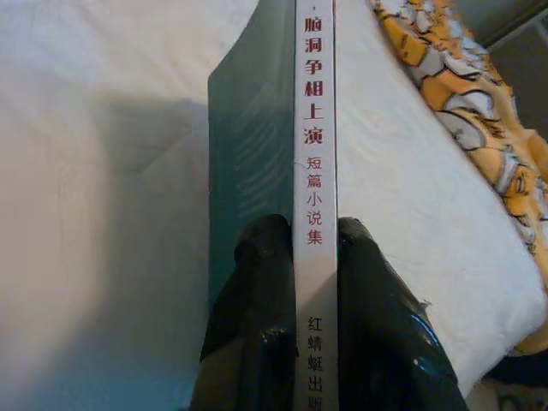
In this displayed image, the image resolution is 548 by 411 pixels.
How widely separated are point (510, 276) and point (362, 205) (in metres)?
0.374

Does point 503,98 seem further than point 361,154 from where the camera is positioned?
Yes

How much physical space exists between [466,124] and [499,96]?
81 mm

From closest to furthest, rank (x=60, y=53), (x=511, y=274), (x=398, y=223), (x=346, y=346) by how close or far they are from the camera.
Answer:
1. (x=346, y=346)
2. (x=60, y=53)
3. (x=398, y=223)
4. (x=511, y=274)

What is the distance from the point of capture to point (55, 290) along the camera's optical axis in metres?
0.147

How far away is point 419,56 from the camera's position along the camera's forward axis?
0.591 meters

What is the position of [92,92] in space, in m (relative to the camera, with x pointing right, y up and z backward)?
(-0.103, 0.064, -0.194)

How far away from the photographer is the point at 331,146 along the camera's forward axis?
0.079 metres

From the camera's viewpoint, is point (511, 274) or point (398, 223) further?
point (511, 274)

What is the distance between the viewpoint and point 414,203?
419mm

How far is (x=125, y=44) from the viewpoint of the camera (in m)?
0.223

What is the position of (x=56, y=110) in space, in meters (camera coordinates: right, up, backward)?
(-0.112, 0.050, -0.177)

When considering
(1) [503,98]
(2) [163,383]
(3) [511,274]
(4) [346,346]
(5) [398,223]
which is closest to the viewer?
(4) [346,346]

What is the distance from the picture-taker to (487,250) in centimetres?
51.9

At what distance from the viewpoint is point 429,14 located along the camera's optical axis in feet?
2.394

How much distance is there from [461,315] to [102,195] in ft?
1.296

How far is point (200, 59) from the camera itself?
0.264m

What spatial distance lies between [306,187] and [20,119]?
159mm

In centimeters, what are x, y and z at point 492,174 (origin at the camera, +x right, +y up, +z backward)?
(40.6, 6.2, -65.4)

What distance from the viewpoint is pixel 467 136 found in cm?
64.7

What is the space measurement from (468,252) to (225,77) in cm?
41.4

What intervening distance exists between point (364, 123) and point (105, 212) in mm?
323
